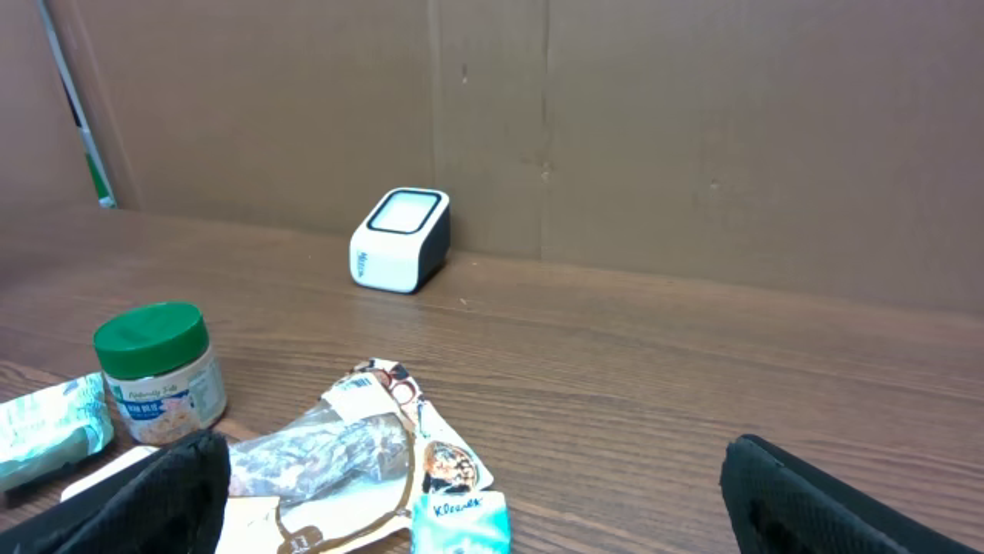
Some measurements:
Prompt: Which would a vertical shutter slit moving right-to-left across the frame expose first, the jar or the teal pack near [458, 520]?
A. the teal pack
B. the jar
Response: A.

Prompt: Which side edge of the image is the jar close to, left or right?
A. left
B. right
Response: A.

Prompt: Hit the packet near [56, 425] sideways toward the nearest side edge of the frame. Which way is that, left or right?
A. right
B. left
Response: B.

Prompt: If you push the packet near [56, 425] sideways from its left side, as seen from the camera, does it move toward the gripper or away from the gripper?
A. away from the gripper
B. toward the gripper
Response: B.

Prompt: To drag a selection box from the center of the jar to the center of the teal pack in top-origin pixel coordinates, would the y displacement be negative or positive?
A. negative
B. positive
Response: B.

